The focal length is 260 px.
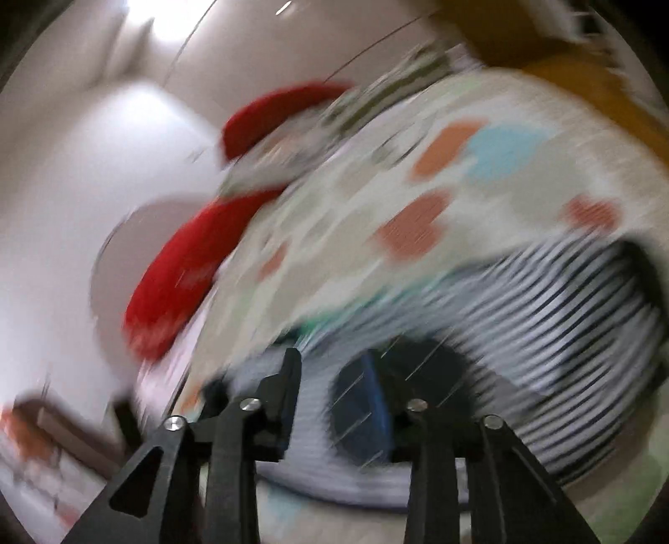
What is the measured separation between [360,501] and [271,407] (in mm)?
88

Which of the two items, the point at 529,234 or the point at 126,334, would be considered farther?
the point at 126,334

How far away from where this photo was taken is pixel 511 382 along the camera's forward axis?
0.091m

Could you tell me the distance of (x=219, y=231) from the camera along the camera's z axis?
0.781 m

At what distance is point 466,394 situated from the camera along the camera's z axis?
10.5cm

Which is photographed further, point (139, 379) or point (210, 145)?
point (210, 145)

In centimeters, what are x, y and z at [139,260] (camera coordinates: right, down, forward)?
(-127.7, -18.6, 136.4)

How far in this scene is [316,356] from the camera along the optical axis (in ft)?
0.657

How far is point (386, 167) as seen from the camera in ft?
1.030

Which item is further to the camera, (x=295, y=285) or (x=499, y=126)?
(x=295, y=285)

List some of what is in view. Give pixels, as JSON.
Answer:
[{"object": "striped pants", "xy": [556, 318]}]

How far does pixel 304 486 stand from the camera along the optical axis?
0.133 metres

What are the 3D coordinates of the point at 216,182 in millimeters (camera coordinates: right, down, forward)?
(-1024, -953, 2021)

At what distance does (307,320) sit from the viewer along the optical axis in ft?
0.793

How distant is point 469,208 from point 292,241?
0.973ft

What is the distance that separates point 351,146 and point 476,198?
42.2 centimetres

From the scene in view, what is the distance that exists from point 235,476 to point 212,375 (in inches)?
13.78

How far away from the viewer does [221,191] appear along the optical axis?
0.773 metres
